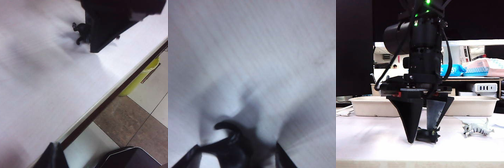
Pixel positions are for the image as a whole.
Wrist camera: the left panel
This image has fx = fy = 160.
For alignment with the black cat @ (79, 30), the direction of travel is right.
The range from the camera to the black cat @ (79, 30) is 20.3 cm.
